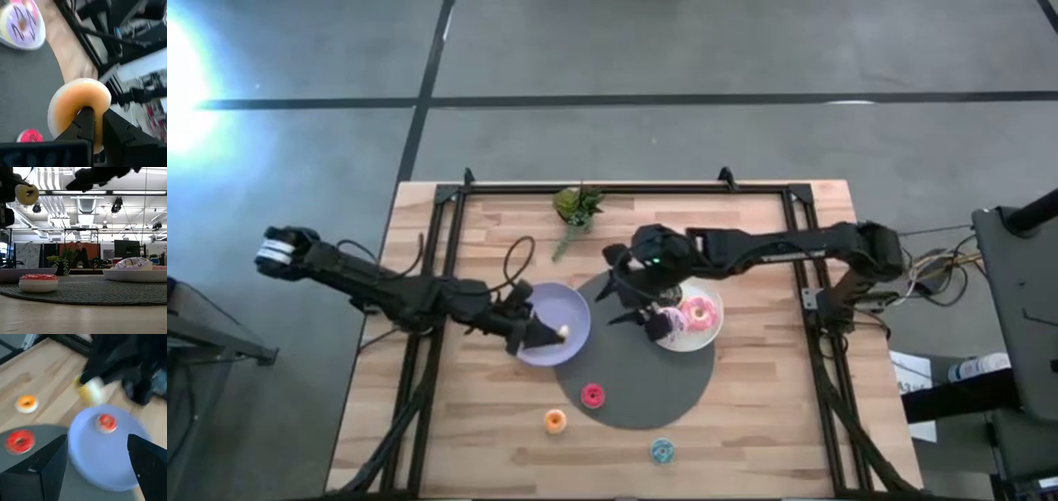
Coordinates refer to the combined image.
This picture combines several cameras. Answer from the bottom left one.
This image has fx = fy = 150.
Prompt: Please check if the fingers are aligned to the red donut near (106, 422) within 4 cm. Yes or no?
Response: No.

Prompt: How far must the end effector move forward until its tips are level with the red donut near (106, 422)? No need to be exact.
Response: Still 9 in.

